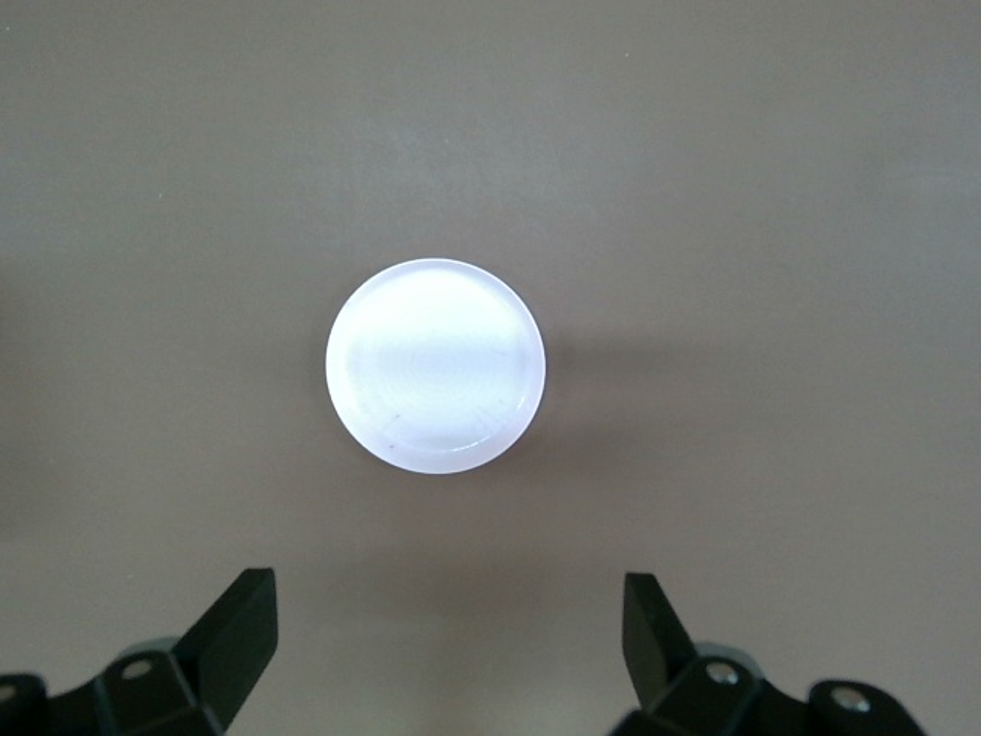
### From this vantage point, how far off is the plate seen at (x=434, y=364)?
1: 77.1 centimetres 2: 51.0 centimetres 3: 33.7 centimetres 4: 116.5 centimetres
2

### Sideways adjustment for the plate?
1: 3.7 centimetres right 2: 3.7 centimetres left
2

